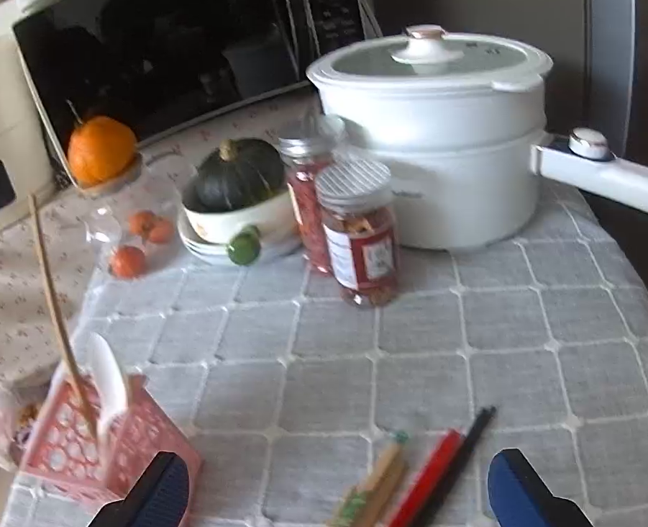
farther of the white pot at (439, 147) and the spot at pixel (311, 239): the spot at pixel (311, 239)
farther of the spot at pixel (487, 248) and the spot at pixel (201, 258): the spot at pixel (201, 258)
farther of the spot at pixel (375, 409) and the spot at pixel (569, 34): the spot at pixel (569, 34)
estimated depth of the spot at pixel (490, 244): 42 cm
